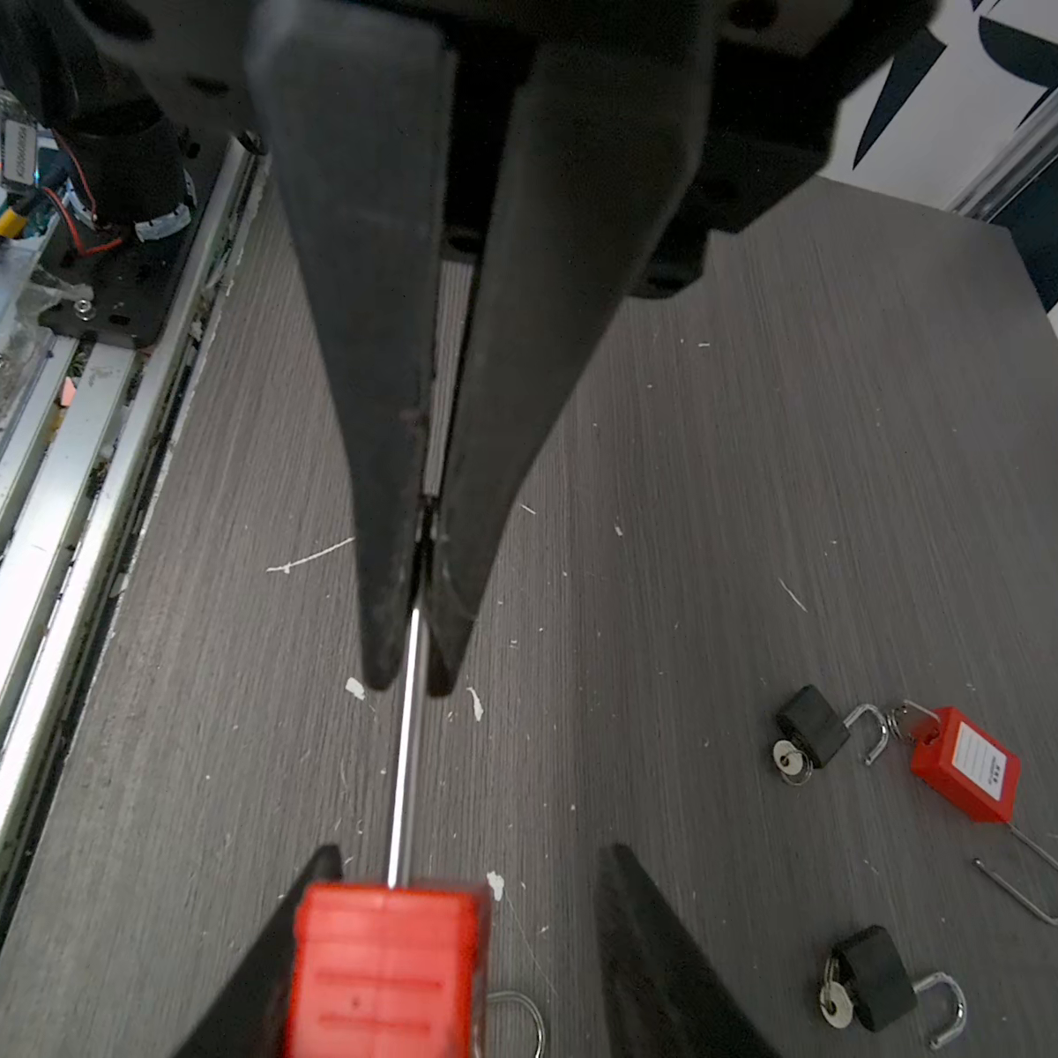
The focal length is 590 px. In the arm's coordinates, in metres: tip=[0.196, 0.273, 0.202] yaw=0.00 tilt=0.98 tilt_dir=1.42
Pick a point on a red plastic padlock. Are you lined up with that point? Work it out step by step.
Red plastic padlock: pixel (959, 762)
Spot straight below the gripper: (373, 874)
Offset right in the picture ≈ 0.311 m
Offset up in the picture ≈ 0.048 m
Picture right, in the arm's axes = (cos(yaw), sin(yaw)) = (cos(0.00), sin(0.00)) = (1.000, 0.000)
Picture up, in the arm's axes = (-sin(yaw), cos(yaw)) = (0.000, 1.000)
Move = offset right × picture right + offset up × picture up = 0.311 × (1.000, 0.000) + 0.048 × (0.000, 1.000) = (0.311, 0.048) m
Target = tip + move = (0.196, 0.273) + (0.311, 0.048) = (0.507, 0.321) m
Length of the move = √(0.311² + 0.048²) = 0.315 m
Lined up (within 0.02 m)? 0.315 ≥ 0.02, so no
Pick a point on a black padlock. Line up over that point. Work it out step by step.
Black padlock: pixel (807, 718)
Spot straight below the gripper: (373, 874)
Offset right in the picture ≈ 0.229 m
Offset up in the picture ≈ 0.069 m
Picture right, in the arm's axes = (cos(yaw), sin(yaw)) = (cos(0.00), sin(0.00)) = (1.000, 0.000)
Picture up, in the arm's axes = (-sin(yaw), cos(yaw)) = (0.000, 1.000)
Move = offset right × picture right + offset up × picture up = 0.229 × (1.000, 0.000) + 0.069 × (0.000, 1.000) = (0.229, 0.069) m
Target = tip + move = (0.196, 0.273) + (0.229, 0.069) = (0.425, 0.342) m
Length of the move = √(0.229² + 0.069²) = 0.239 m
Lined up before the move (within 0.02 m)? 0.239 ≥ 0.02, so no
